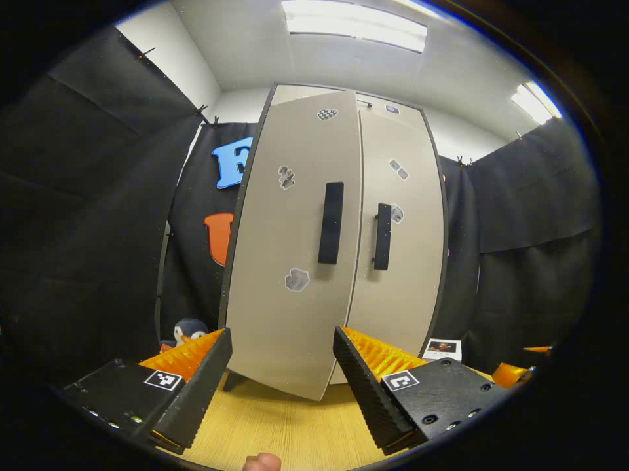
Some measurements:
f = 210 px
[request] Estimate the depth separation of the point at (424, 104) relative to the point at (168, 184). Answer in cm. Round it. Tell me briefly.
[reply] 84 centimeters.
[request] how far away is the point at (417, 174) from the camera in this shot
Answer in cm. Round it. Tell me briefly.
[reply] 46 centimeters from the camera.
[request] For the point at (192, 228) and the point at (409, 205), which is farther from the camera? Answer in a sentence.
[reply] The point at (192, 228) sits farther back.
